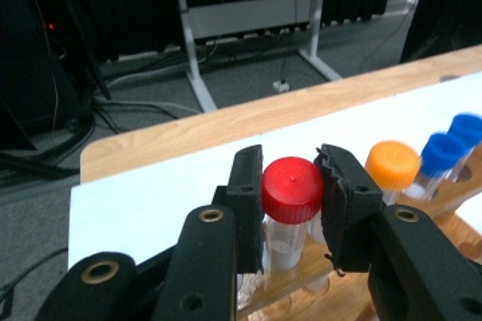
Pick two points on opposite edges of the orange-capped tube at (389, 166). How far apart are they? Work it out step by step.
True size ≈ 2.2 cm
Edge pixels: (371, 149), (409, 185)
Size in pixels = √((409 − 371)² + (185 − 149)²) = 52 px
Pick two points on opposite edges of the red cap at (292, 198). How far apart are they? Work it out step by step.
True size ≈ 2.3 cm
Edge pixels: (292, 157), (292, 224)
Size in pixels = 224 − 157 = 67 px
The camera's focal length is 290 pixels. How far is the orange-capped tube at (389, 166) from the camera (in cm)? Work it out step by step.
Distance = focal length × true size / size in pixels = 290 × 2.2 / 52 = 12.3 cm
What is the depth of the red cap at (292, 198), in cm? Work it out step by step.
Distance = focal length × true size / size in pixels = 290 × 2.3 / 67 = 10.0 cm
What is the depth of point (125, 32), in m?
1.783
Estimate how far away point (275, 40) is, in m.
2.091
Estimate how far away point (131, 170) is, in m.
0.297
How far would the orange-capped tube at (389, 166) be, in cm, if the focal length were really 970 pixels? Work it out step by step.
Distance = focal length × true size / size in pixels = 970 × 2.2 / 52 = 41.0 cm
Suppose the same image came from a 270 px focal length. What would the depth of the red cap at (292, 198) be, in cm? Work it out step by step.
Distance = focal length × true size / size in pixels = 270 × 2.3 / 67 = 9.3 cm
